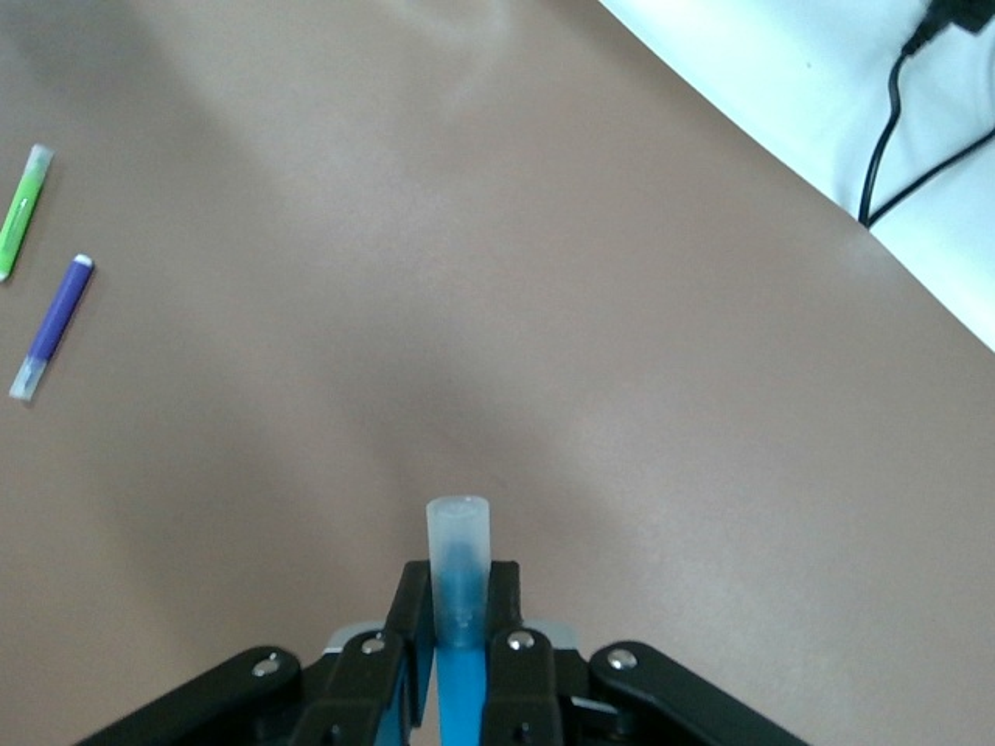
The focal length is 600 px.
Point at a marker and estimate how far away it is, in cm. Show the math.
Location: (81, 268)
Opposite edges: (19, 398), (86, 257)
Span in pixels = √((86 − 19)² + (398 − 257)²) = 156 px
Physical span ≈ 13.3 cm
Distance from the camera = focal length × physical span / span in pixels = 600 × 13.3 / 156 = 51.2 cm
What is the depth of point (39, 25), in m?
0.609
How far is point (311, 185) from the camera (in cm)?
51.4
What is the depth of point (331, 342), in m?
0.478
